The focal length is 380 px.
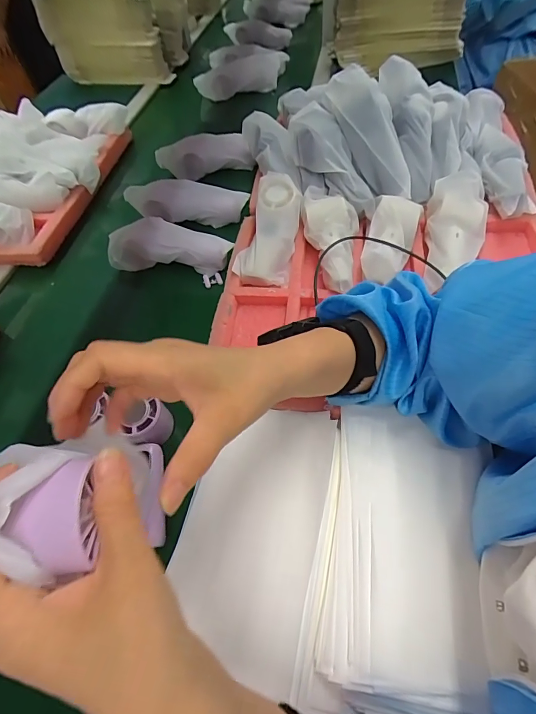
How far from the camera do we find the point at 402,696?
26.6 centimetres

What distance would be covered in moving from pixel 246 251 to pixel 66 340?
12.66 inches

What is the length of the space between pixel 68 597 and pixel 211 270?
1.540ft

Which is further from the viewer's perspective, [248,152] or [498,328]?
[248,152]

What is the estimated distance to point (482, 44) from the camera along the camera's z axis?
105.8cm

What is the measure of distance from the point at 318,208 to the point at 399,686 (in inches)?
19.96

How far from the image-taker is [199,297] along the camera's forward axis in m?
0.634

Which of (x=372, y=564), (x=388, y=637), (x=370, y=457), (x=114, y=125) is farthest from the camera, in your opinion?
(x=114, y=125)

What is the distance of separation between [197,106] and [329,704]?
117.7cm

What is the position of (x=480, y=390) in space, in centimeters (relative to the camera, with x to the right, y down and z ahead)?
(15.8, 2.5, 28.2)

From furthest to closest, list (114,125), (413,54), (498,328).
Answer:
(413,54), (114,125), (498,328)

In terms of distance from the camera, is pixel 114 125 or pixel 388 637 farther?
pixel 114 125

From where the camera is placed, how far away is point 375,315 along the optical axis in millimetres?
327

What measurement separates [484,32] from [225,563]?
141.2 cm

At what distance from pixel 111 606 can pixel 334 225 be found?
476 millimetres

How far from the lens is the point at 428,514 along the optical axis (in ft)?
1.104

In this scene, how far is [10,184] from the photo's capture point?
59.9 cm

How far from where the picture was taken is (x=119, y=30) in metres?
0.850

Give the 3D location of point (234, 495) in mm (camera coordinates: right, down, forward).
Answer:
(-31, 129, 351)

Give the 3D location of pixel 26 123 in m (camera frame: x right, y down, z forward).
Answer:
(-0.448, -0.434, 0.704)

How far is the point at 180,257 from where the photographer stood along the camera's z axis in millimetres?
555

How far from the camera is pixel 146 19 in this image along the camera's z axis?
84.4cm
